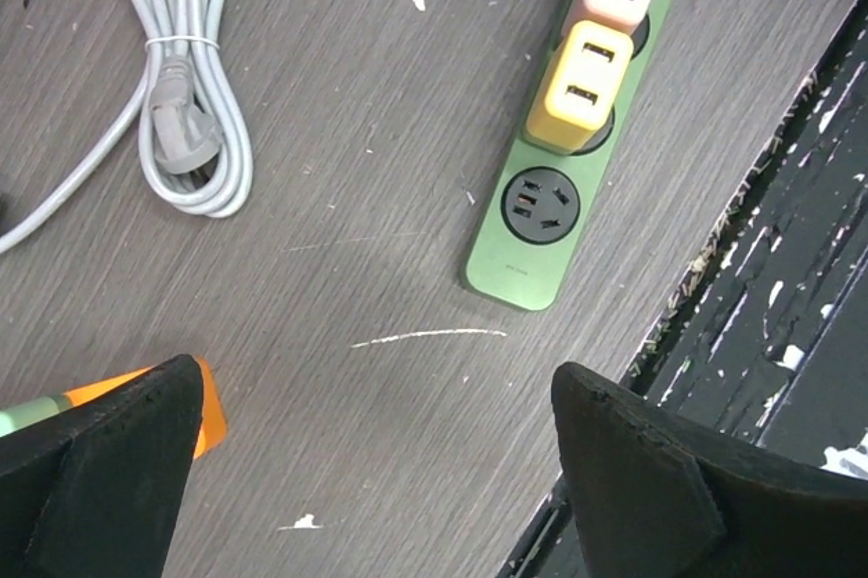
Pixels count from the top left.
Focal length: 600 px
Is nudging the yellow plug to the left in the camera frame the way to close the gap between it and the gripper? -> yes
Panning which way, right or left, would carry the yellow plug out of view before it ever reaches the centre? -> left
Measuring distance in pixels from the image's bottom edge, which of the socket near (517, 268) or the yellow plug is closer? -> the socket
